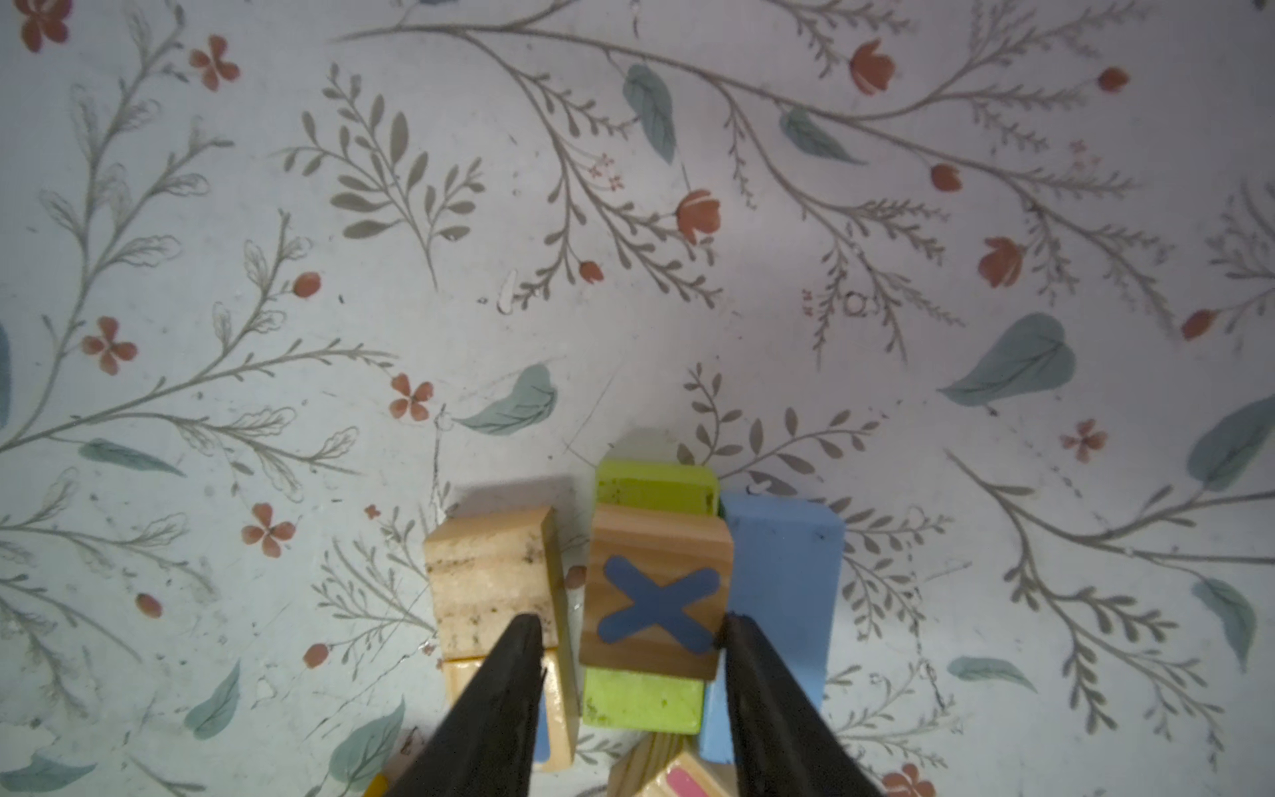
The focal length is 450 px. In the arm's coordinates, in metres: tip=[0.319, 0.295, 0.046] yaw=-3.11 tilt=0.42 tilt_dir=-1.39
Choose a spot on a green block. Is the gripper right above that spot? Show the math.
Green block: pixel (651, 483)
Where the gripper would land: (629, 639)
Error right in the image ≈ 0.005 m
Error up in the image ≈ 0.029 m
Image right, in the arm's axes = (cos(yaw), sin(yaw)) = (cos(-3.11), sin(-3.11)) = (-1.000, -0.032)
Image up, in the arm's axes = (-sin(yaw), cos(yaw)) = (0.032, -1.000)
Move = error right * image right + error up * image up = 0.005 * (-1.000, -0.032) + 0.029 * (0.032, -1.000) = (-0.004, -0.029) m
New position = tip + move = (0.319, 0.295) + (-0.004, -0.029) = (0.315, 0.266) m
Distance to move = sqrt((-0.004)^2 + (-0.029)^2) = 0.029 m
Lined up (within 0.02 m)? 0.029 >= 0.02, so no
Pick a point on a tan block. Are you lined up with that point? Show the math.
Tan block: pixel (490, 573)
Where the gripper would land: (629, 639)
Error right in the image ≈ -0.035 m
Error up in the image ≈ 0.008 m
Image right, in the arm's axes = (cos(yaw), sin(yaw)) = (cos(-3.11), sin(-3.11)) = (-1.000, -0.032)
Image up, in the arm's axes = (-sin(yaw), cos(yaw)) = (0.032, -1.000)
Move = error right * image right + error up * image up = -0.035 * (-1.000, -0.032) + 0.008 * (0.032, -1.000) = (0.035, -0.007) m
New position = tip + move = (0.319, 0.295) + (0.035, -0.007) = (0.354, 0.288) m
Distance to move = sqrt(0.035^2 + (-0.007)^2) = 0.036 m
Lined up (within 0.02 m)? 0.036 >= 0.02, so no
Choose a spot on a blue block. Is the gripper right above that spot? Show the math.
Blue block: pixel (786, 552)
Where the gripper would land: (629, 639)
Error right in the image ≈ 0.037 m
Error up in the image ≈ 0.014 m
Image right, in the arm's axes = (cos(yaw), sin(yaw)) = (cos(-3.11), sin(-3.11)) = (-1.000, -0.032)
Image up, in the arm's axes = (-sin(yaw), cos(yaw)) = (0.032, -1.000)
Move = error right * image right + error up * image up = 0.037 * (-1.000, -0.032) + 0.014 * (0.032, -1.000) = (-0.037, -0.015) m
New position = tip + move = (0.319, 0.295) + (-0.037, -0.015) = (0.282, 0.280) m
Distance to move = sqrt((-0.037)^2 + (-0.015)^2) = 0.040 m
Lined up (within 0.02 m)? 0.040 >= 0.02, so no
